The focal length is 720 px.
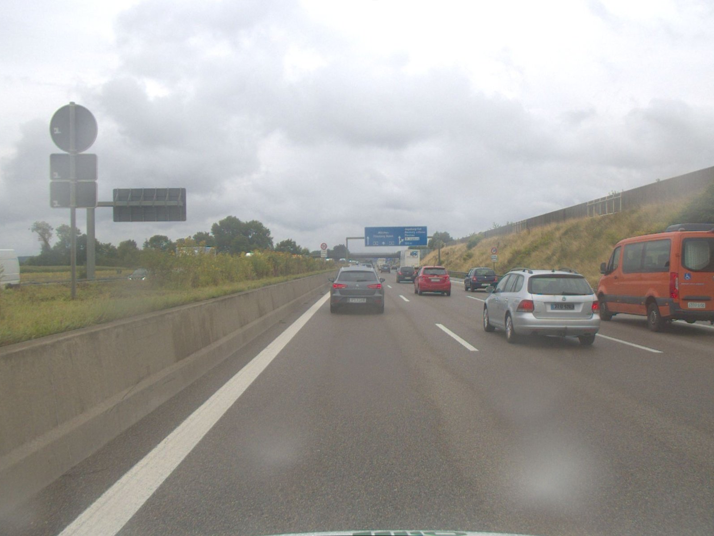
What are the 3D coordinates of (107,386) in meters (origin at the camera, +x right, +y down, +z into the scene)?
(-2.19, 0.99, 6.37)

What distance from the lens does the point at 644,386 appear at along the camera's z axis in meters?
9.27

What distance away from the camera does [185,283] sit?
1777cm

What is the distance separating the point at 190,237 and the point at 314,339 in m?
7.77

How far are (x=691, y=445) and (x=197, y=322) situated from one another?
6482mm

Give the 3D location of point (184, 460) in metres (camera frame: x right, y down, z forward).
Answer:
(-1.35, 1.43, 5.66)

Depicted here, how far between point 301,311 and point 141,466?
17.9 meters

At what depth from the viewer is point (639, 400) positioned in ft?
27.2

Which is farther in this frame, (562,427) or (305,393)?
(305,393)

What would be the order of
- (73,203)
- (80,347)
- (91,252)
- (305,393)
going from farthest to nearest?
(91,252)
(73,203)
(305,393)
(80,347)

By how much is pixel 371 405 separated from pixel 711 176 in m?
51.3

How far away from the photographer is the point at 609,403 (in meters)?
8.13

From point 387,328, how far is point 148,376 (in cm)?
1037

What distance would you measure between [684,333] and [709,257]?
178cm

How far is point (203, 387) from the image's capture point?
8887mm

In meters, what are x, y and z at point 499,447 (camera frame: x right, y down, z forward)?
(1.21, 1.45, 6.09)

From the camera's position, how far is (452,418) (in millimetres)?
7249

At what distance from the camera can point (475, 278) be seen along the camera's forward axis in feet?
138

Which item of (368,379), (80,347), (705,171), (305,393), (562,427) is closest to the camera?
(80,347)

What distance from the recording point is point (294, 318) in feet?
66.8

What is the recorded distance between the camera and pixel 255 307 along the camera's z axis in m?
15.6

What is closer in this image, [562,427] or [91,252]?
[562,427]
